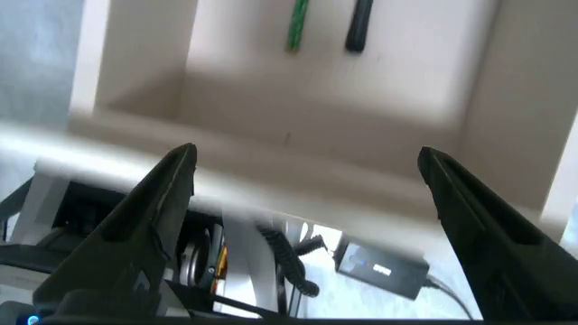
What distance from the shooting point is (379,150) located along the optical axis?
0.338m

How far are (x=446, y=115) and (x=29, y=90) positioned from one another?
36.92 inches

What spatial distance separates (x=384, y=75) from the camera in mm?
328

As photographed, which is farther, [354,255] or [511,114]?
[354,255]

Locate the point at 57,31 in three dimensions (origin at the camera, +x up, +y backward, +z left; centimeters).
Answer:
(32.5, -72.4, 57.2)

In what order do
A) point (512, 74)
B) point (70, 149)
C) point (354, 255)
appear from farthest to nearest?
1. point (354, 255)
2. point (512, 74)
3. point (70, 149)

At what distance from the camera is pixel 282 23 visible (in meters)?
0.327

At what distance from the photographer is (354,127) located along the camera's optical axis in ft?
1.111

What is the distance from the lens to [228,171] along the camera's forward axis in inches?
7.67

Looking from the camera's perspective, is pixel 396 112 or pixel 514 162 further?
pixel 396 112

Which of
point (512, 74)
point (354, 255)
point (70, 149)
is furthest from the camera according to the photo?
point (354, 255)

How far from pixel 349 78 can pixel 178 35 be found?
0.187 metres

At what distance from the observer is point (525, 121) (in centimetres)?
22.7

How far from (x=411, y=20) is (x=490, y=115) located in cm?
13.0

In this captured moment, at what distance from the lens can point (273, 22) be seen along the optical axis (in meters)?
0.328

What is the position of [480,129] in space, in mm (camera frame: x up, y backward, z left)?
(32, -286, -187)

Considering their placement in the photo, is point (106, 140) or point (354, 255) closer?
point (106, 140)

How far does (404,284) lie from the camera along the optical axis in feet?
2.414

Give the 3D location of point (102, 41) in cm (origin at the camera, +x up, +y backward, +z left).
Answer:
(8.0, -19.4, 12.3)

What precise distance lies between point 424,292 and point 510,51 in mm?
662

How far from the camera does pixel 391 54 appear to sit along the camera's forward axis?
323 millimetres

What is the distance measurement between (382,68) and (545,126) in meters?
0.164

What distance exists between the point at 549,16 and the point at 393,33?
131 millimetres
